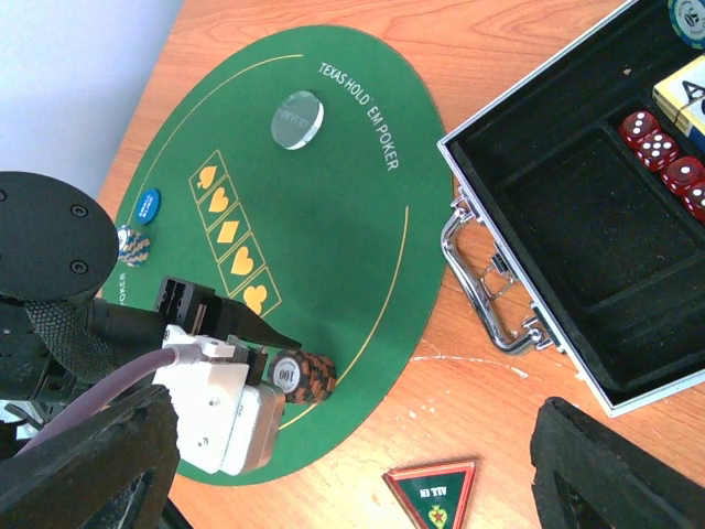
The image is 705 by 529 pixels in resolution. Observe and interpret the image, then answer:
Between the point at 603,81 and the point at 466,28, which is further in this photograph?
the point at 466,28

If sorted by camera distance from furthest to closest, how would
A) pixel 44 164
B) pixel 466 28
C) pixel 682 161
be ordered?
pixel 44 164 > pixel 466 28 > pixel 682 161

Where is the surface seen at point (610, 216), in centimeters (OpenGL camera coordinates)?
(15.8, 2.8, -26.2)

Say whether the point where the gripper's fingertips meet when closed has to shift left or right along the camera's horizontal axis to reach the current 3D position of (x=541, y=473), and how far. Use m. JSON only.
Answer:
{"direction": "right", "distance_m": 0.040}

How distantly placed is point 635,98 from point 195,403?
0.990 ft

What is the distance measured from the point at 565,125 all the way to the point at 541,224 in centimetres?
7.0

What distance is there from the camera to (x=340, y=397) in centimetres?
33.9

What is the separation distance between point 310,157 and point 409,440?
0.27 metres

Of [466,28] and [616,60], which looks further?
[466,28]

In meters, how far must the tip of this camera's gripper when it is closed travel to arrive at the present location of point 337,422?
0.26

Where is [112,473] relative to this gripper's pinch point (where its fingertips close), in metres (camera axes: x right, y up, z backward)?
(-0.041, -0.002, 0.025)

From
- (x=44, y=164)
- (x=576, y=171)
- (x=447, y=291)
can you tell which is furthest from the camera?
(x=44, y=164)

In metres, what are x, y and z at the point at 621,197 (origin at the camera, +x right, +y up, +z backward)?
(0.165, 0.039, -0.261)

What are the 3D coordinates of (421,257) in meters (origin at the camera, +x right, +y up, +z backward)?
(0.053, 0.004, -0.330)

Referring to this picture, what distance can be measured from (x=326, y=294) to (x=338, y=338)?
4.0 centimetres

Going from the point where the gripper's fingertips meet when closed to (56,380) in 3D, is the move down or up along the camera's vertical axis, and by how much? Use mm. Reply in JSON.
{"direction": "down", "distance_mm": 26}

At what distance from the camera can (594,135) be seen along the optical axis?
0.27 meters

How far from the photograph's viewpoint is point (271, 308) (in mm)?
401

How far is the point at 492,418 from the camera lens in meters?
0.28

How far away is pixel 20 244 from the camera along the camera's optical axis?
0.16 metres

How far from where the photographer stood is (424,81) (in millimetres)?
373

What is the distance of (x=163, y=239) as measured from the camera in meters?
0.52

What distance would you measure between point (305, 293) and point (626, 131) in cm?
26.4

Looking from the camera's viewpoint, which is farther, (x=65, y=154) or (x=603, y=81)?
(x=65, y=154)

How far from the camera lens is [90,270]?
0.561 ft

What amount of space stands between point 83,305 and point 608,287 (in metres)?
0.27

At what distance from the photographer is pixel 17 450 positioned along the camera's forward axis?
0.44m
